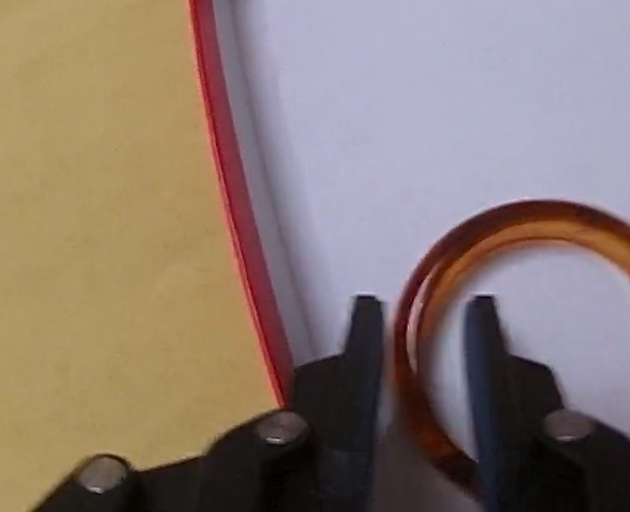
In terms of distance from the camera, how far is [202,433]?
0.143m

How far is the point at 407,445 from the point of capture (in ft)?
0.439

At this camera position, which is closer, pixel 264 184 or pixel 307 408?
pixel 307 408

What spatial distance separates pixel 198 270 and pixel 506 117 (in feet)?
0.306

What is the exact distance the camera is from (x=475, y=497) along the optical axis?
128mm

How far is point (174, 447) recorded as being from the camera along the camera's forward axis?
0.469ft

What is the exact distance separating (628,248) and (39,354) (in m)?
0.160

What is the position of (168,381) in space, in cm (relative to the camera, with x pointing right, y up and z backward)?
(-3.8, -3.3, -14.8)

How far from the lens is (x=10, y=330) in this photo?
0.156 m

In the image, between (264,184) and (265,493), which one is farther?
(264,184)

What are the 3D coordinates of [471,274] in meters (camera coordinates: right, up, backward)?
(0.039, -0.005, -0.144)

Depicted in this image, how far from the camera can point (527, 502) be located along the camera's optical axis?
0.074 metres

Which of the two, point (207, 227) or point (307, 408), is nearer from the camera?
point (307, 408)

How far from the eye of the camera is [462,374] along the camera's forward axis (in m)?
0.138

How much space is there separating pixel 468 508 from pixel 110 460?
8.4 cm

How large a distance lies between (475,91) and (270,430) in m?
0.113

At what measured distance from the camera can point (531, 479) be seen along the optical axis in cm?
7.7

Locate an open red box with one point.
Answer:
(240,88)
